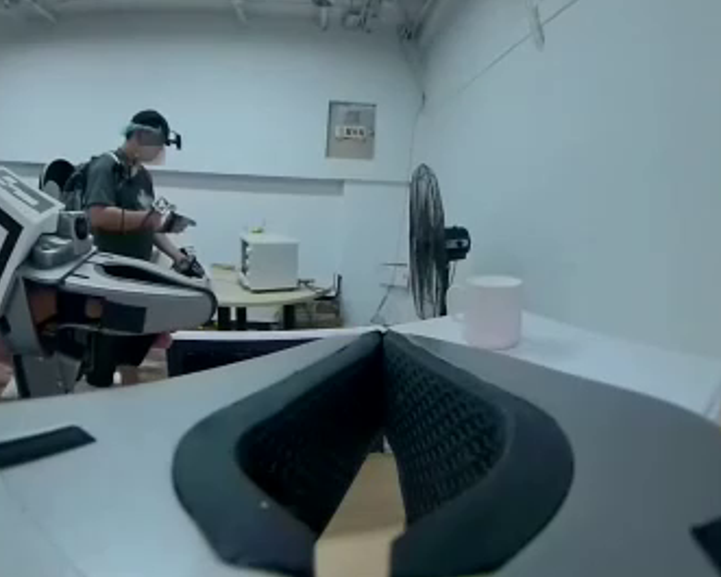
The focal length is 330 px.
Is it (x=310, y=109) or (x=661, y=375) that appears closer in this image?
(x=661, y=375)

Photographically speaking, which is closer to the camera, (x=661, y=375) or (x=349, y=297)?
(x=661, y=375)

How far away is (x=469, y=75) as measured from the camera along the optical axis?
1959mm

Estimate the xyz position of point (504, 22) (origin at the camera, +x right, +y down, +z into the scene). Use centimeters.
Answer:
(88.6, -155.6, 142.3)

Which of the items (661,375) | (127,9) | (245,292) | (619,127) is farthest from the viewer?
(127,9)

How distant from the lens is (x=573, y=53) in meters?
1.013

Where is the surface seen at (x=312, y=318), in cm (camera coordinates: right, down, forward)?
(-45.5, 29.6, 323.4)

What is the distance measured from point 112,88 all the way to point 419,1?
3361mm

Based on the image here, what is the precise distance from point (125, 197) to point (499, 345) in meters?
1.717

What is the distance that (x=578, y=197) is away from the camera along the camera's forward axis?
1205 mm

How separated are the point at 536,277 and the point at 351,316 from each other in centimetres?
222.2

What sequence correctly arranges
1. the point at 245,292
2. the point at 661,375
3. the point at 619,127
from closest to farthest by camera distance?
the point at 661,375 < the point at 619,127 < the point at 245,292

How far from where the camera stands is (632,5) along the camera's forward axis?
651 mm

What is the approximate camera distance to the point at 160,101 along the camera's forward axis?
2693 millimetres

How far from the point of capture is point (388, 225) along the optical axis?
10.967 ft

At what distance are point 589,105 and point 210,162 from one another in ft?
10.454

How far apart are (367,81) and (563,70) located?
233.1 cm

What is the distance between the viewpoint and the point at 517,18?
1.304m

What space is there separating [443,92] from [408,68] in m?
0.815

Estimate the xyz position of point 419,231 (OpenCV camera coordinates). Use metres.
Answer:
(0.313, -0.293, 1.720)

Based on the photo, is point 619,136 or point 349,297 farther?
point 349,297

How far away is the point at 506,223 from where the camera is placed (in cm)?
178.5

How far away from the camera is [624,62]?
2.597 ft
